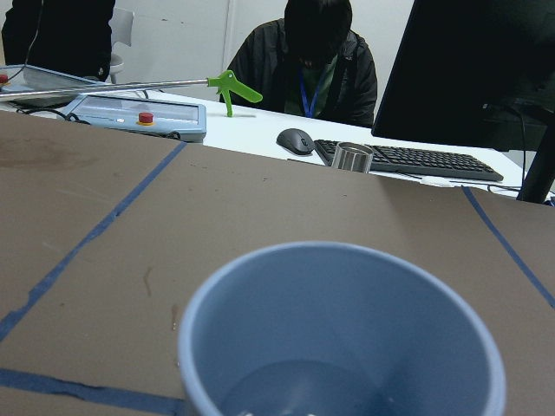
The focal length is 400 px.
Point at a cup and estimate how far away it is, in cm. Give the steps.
Location: (351, 156)
Opposite edges: (335, 153), (371, 160)
Size in pixels = √((371 - 335)² + (160 - 153)²) = 37 px
Physical size ≈ 5.4 cm
Depth = focal length · physical size / size in pixels = 400 · 5.4 / 37 = 58.4 cm
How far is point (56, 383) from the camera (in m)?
0.209
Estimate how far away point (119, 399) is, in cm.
20.7
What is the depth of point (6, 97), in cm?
83.2
